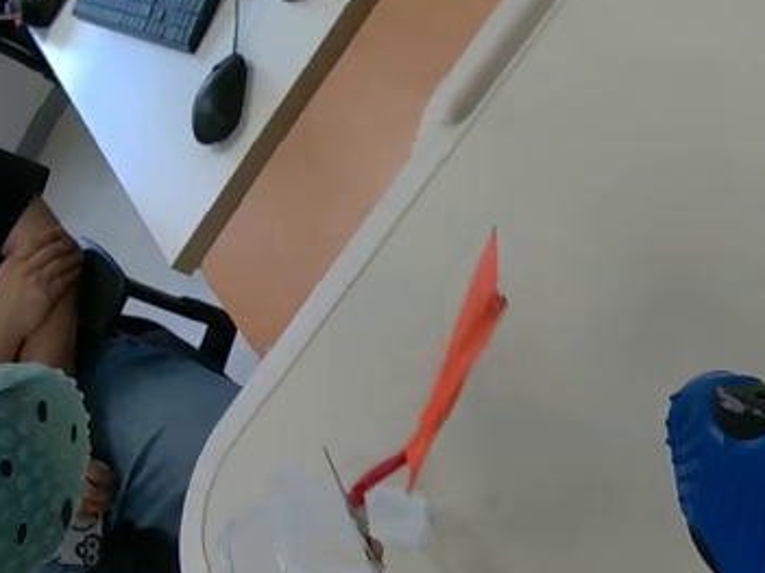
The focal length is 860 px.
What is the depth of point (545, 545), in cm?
26.1
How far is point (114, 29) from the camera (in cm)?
111.8
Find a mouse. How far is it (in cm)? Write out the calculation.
Location: (219, 103)
Endpoints: (210, 143), (228, 58)
Size in pixels = sqrt((228 - 210)**2 + (143 - 58)**2) = 87 px
Physical size ~ 9.1 cm
Distance from the camera = focal length * physical size / size in pixels = 860 * 9.1 / 87 = 90.0 cm
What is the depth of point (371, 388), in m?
0.325
